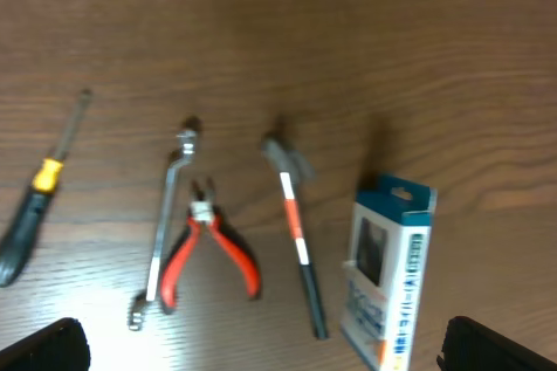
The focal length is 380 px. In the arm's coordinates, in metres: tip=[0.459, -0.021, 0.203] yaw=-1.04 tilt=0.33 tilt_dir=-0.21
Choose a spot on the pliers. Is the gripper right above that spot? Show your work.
Pliers: pixel (205, 214)
Where the gripper would land: (199, 206)
Offset right in the image: about 0.004 m
Offset up in the image: about -0.007 m
Image right, in the arm's axes = (cos(yaw), sin(yaw)) = (cos(-1.04), sin(-1.04)) = (0.506, -0.862)
Image up, in the arm's axes = (-sin(yaw), cos(yaw)) = (0.862, 0.506)
Move = offset right * image right + offset up * image up = 0.004 * (0.506, -0.862) + (-0.007) * (0.862, 0.506) = (-0.004, -0.007) m
New position = tip + move = (0.459, -0.021) + (-0.004, -0.007) = (0.455, -0.028) m
Distance to move = sqrt((-0.004)^2 + (-0.007)^2) = 0.008 m
Lined up (within 0.02 m)? 0.008 < 0.02, so yes
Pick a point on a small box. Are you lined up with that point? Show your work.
Small box: pixel (392, 218)
Where the gripper would land: (199, 206)
Offset right in the image: about 0.128 m
Offset up in the image: about -0.003 m
Image right, in the arm's axes = (cos(yaw), sin(yaw)) = (cos(-1.04), sin(-1.04)) = (0.506, -0.862)
Image up, in the arm's axes = (-sin(yaw), cos(yaw)) = (0.862, 0.506)
Move = offset right * image right + offset up * image up = 0.128 * (0.506, -0.862) + (-0.003) * (0.862, 0.506) = (0.062, -0.112) m
New position = tip + move = (0.459, -0.021) + (0.062, -0.112) = (0.521, -0.133) m
Distance to move = sqrt(0.062^2 + (-0.112)^2) = 0.128 m
Lined up (within 0.02 m)? 0.128 >= 0.02, so no
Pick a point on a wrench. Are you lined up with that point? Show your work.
Wrench: pixel (188, 135)
Where the gripper would land: (199, 206)
Offset right in the image: about -0.007 m
Offset up in the image: about 0.053 m
Image right, in the arm's axes = (cos(yaw), sin(yaw)) = (cos(-1.04), sin(-1.04)) = (0.506, -0.862)
Image up, in the arm's axes = (-sin(yaw), cos(yaw)) = (0.862, 0.506)
Move = offset right * image right + offset up * image up = -0.007 * (0.506, -0.862) + 0.053 * (0.862, 0.506) = (0.042, 0.033) m
New position = tip + move = (0.459, -0.021) + (0.042, 0.033) = (0.501, 0.012) m
Distance to move = sqrt(0.042^2 + 0.033^2) = 0.053 m
Lined up (within 0.02 m)? 0.053 >= 0.02, so no
